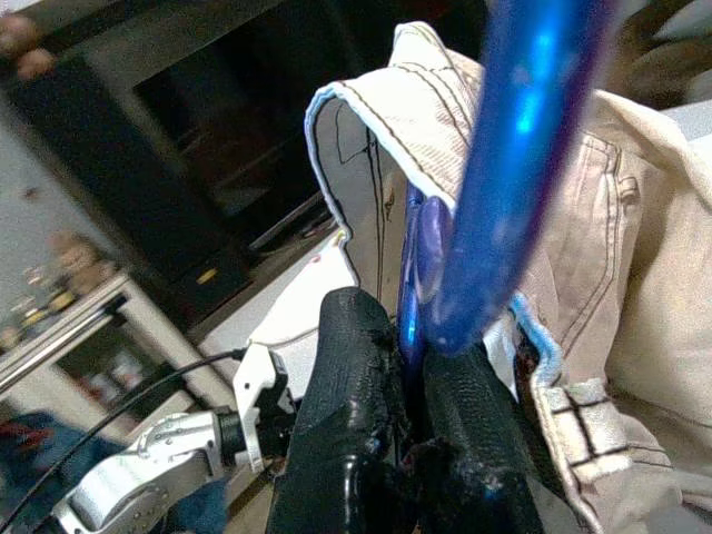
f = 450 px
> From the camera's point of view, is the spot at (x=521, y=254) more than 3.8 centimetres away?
Yep.
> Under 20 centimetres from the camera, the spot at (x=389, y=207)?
Yep.
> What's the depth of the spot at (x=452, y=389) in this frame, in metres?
0.067
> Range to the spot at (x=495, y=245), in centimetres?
7.1
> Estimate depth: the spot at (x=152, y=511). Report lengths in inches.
13.7
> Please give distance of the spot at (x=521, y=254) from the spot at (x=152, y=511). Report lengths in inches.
15.1
